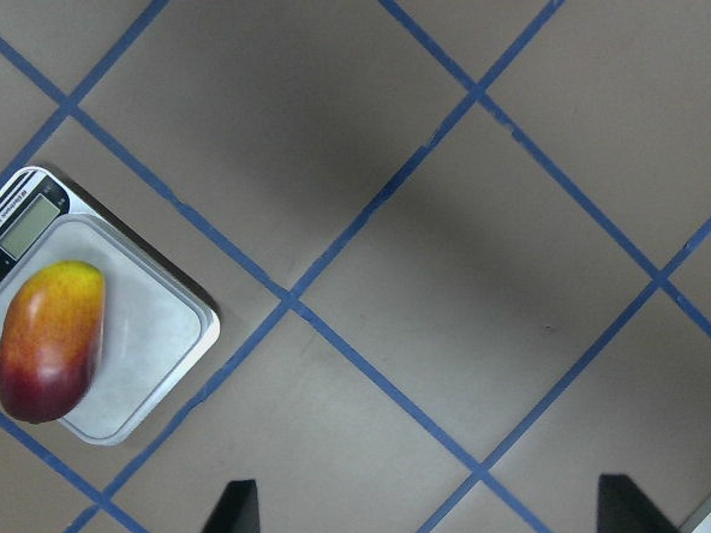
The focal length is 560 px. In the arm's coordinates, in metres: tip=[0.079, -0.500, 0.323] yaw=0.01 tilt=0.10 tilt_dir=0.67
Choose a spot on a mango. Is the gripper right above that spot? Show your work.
Mango: at (49, 348)
Going straight down, the gripper lands at: (367, 336)
Error right in the picture ≈ -0.224 m
Error up in the picture ≈ 0.011 m, ignoring height (the point only appears below the landing spot because of the viewpoint)
Picture right, in the arm's axes = (cos(yaw), sin(yaw)) = (cos(0.01), sin(0.01)) = (1.000, 0.010)
Picture up, in the arm's axes = (-sin(yaw), cos(yaw)) = (-0.010, 1.000)
Move = error right · picture right + error up · picture up = -0.224 · (1.000, 0.010) + 0.011 · (-0.010, 1.000) = (-0.224, 0.009) m
Target = tip + move = (0.079, -0.500) + (-0.224, 0.009) = (-0.145, -0.491) m
Distance to move = √((-0.224)² + 0.009²) = 0.224 m
Lined up (within 0.02 m)? 0.224 ≥ 0.02, so no
